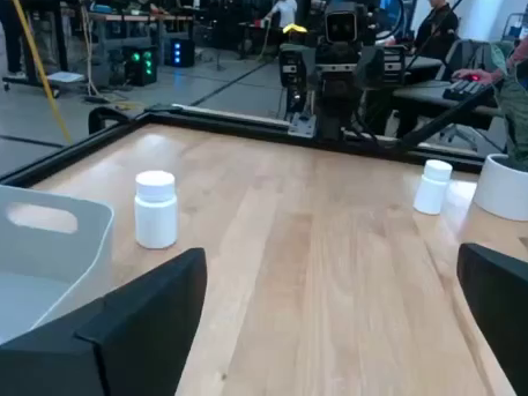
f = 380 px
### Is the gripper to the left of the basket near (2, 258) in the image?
no

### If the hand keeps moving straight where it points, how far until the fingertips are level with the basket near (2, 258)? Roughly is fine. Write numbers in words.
seven inches

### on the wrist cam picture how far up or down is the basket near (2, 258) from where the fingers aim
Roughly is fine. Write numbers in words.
four inches down

